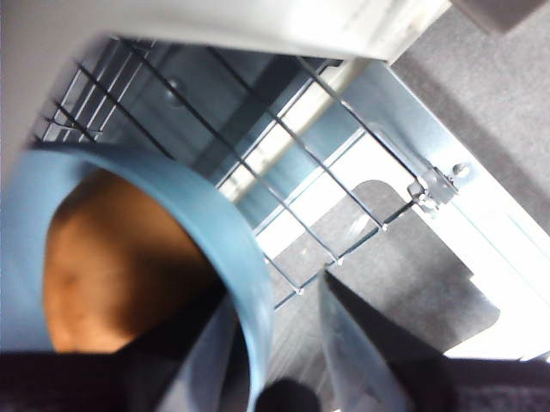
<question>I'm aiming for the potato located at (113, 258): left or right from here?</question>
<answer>Left for the potato located at (113, 258).</answer>
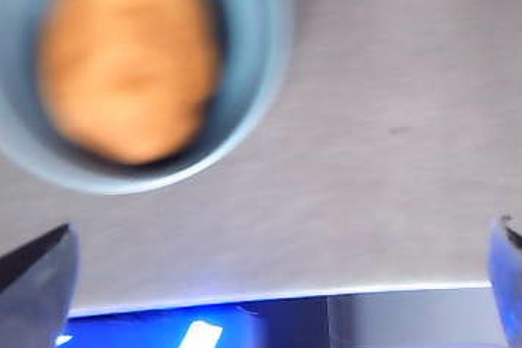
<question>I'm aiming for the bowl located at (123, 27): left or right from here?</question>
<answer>Left for the bowl located at (123, 27).</answer>
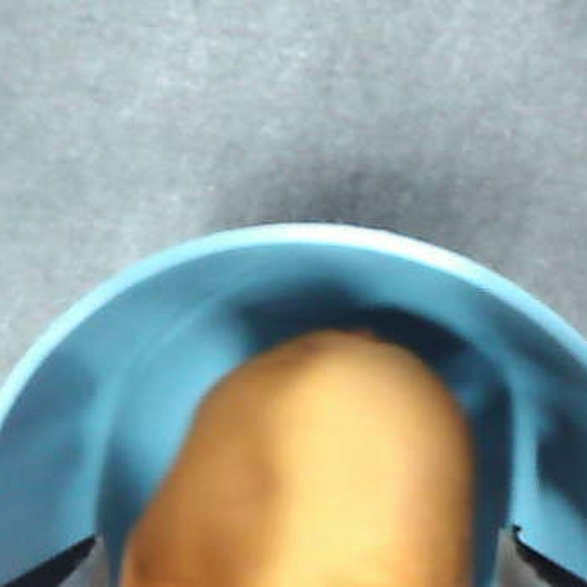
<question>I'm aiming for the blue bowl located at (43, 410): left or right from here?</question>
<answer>Left for the blue bowl located at (43, 410).</answer>
